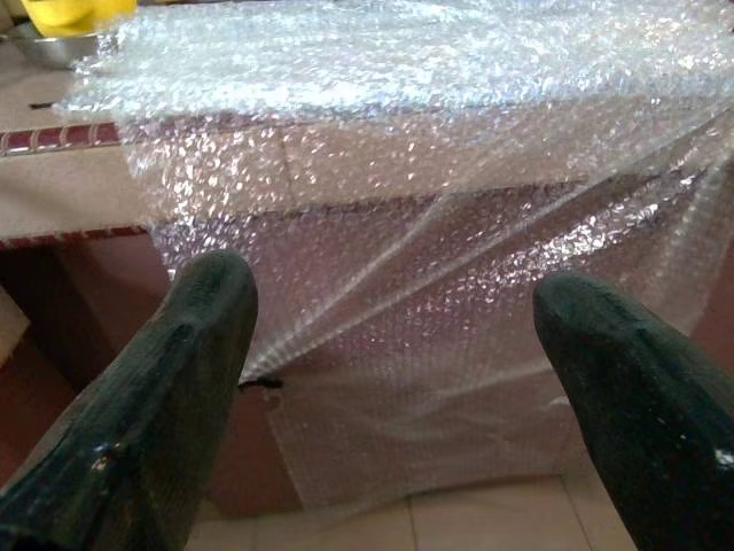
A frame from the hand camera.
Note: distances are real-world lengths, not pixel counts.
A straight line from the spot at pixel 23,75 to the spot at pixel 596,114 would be 46.6 cm long.
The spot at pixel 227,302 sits 8.5 cm from the camera.
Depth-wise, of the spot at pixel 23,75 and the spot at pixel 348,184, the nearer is the spot at pixel 348,184.
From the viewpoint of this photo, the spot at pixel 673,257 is 36.4 cm away.
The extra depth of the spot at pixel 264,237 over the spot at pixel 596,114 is 4.6 cm.
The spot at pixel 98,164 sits 30.2 cm from the camera.
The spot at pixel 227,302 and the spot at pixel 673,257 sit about 38.6 cm from each other.
